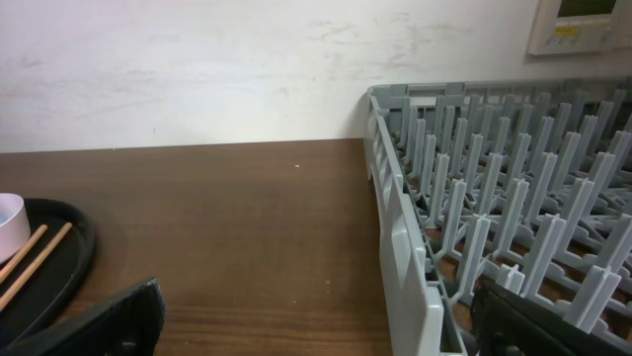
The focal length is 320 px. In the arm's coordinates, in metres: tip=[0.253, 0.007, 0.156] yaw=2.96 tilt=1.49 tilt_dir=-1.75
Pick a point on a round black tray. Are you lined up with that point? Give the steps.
Round black tray: at (40, 301)
Going straight down, the gripper lands: below the picture
Gap right in the picture ≈ -0.276 m
Gap up in the picture ≈ 0.141 m
Picture right, in the arm's axes = (cos(yaw), sin(yaw)) = (cos(2.96), sin(2.96)) = (-0.984, 0.181)
Picture up, in the arm's axes = (-sin(yaw), cos(yaw)) = (-0.181, -0.984)
Move = gap right × picture right + gap up × picture up = -0.276 × (-0.984, 0.181) + 0.141 × (-0.181, -0.984) = (0.246, -0.189) m
Target = tip + move = (0.253, 0.007) + (0.246, -0.189) = (0.499, -0.182) m
Length of the move = √(0.246² + (-0.189)²) = 0.310 m
Lined up (within 0.02 m)? 0.310 ≥ 0.02, so no
